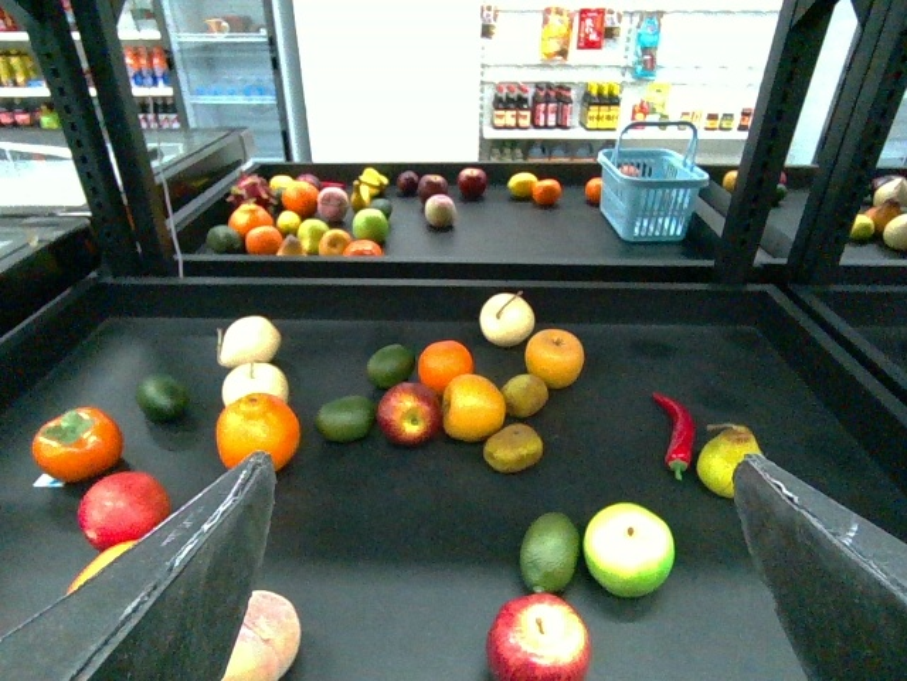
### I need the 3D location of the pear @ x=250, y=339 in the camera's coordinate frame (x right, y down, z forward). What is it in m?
(-0.301, -0.012, 0.832)

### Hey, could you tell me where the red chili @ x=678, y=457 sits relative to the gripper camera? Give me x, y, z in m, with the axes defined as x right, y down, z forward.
(0.268, 0.131, 0.672)

